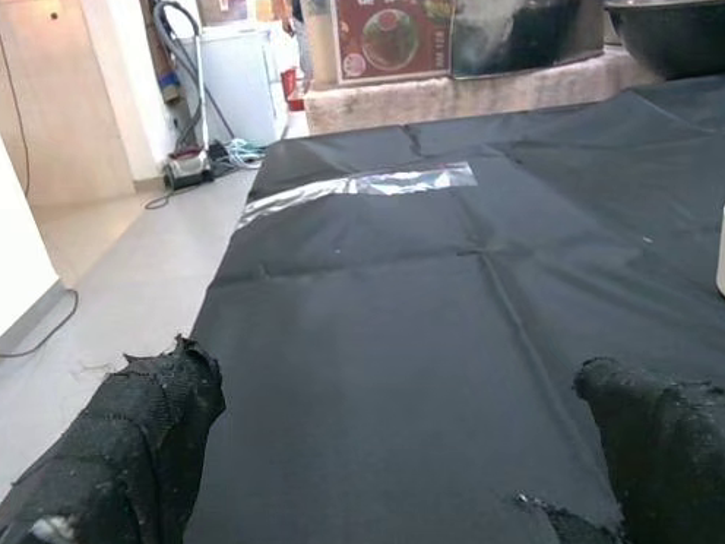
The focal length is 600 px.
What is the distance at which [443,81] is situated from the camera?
92.1 centimetres

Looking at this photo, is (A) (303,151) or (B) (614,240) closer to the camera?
(B) (614,240)

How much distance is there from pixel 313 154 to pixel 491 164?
18.0 centimetres

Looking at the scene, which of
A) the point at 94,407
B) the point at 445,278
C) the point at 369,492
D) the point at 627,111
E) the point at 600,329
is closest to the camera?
the point at 94,407

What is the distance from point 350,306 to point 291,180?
233 mm

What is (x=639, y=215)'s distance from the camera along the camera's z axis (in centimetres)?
32.7

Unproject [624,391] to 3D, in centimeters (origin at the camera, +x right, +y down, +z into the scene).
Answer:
(3.9, 1.8, 8.7)

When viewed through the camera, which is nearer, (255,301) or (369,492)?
(369,492)

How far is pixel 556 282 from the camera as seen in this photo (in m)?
0.27

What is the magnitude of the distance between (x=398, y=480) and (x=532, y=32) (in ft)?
2.92

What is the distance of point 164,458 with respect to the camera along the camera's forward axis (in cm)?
7.7

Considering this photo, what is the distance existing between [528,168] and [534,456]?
0.29 metres

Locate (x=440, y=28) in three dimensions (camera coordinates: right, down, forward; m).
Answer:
(0.119, -0.366, 0.915)

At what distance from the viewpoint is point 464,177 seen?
422 millimetres

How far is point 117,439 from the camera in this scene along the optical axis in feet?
0.22

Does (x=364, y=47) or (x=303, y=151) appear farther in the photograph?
(x=364, y=47)

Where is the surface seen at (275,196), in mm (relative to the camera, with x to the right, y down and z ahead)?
(-64, -55, 443)

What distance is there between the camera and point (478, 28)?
0.90 m

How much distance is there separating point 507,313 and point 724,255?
0.09 m

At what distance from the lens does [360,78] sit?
957mm

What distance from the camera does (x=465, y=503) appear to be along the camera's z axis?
0.16 meters

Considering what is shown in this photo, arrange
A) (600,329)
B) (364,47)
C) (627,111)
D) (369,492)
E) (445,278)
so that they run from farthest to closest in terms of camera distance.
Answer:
(364,47) > (627,111) > (445,278) > (600,329) > (369,492)

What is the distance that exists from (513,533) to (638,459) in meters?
0.08
